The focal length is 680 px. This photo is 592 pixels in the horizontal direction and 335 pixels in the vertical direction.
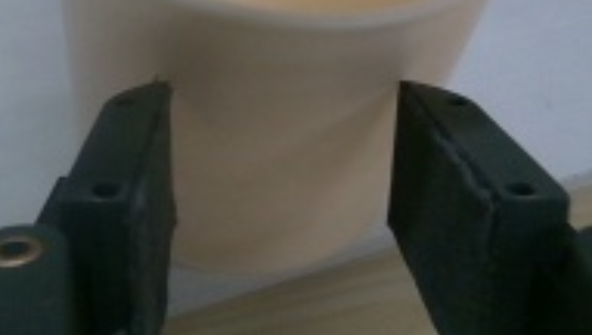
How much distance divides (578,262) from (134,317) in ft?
0.154

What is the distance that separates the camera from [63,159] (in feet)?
0.573

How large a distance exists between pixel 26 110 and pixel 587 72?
173mm

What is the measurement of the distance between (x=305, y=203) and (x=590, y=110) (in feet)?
0.383

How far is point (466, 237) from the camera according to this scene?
0.081 metres

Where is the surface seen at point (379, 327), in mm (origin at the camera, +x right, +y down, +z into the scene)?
(21, 41, 183)

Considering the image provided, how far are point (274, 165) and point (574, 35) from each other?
15.2 cm

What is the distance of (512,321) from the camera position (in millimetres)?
80

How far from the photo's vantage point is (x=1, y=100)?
0.592 ft

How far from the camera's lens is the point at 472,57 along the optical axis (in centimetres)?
21.7

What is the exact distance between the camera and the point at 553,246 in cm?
7.7

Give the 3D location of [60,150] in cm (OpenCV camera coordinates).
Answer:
(-6.3, -0.4, 17.6)

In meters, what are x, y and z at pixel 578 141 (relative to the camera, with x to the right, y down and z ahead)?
(0.082, -0.008, 0.207)

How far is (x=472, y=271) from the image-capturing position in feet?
0.262

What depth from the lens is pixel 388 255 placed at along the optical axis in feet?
0.637

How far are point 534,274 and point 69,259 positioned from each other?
0.050 metres

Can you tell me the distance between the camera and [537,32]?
0.748 feet

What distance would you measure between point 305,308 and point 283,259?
0.065 feet
